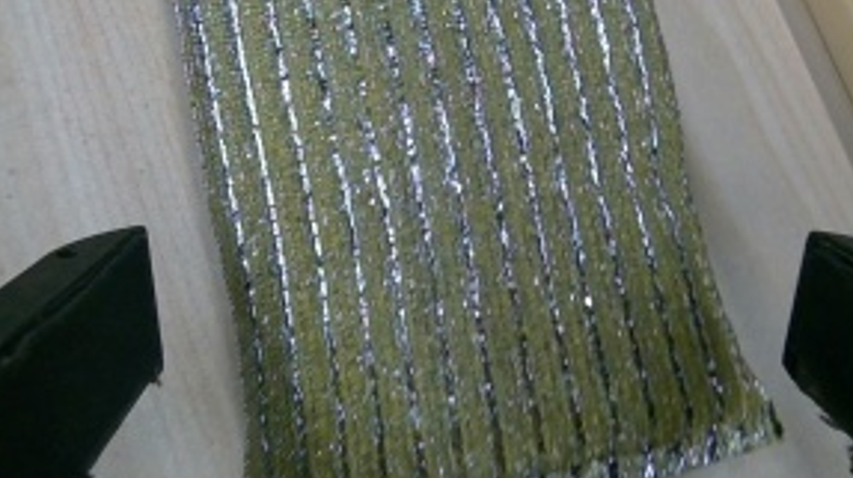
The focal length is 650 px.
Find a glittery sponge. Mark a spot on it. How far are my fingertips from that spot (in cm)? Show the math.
Where the fingertips would meet: at (463, 244), depth ≈ 11.2 cm
Glittery sponge: at (494, 366), depth ≈ 11.9 cm
Ahead = object depth - fingertip depth = 11.9 - 11.2 = 0.7 cm
Right of the fingertips ≈ 0.6 cm
Down from the fingertips ≈ 2.3 cm
Straight-line distance = √(ahead² + right² + down²) = √(0.7² + 0.6² + 2.3²) = 2.5 cm
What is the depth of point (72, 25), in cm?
12.9
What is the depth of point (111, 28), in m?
0.129
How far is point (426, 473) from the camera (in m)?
0.115
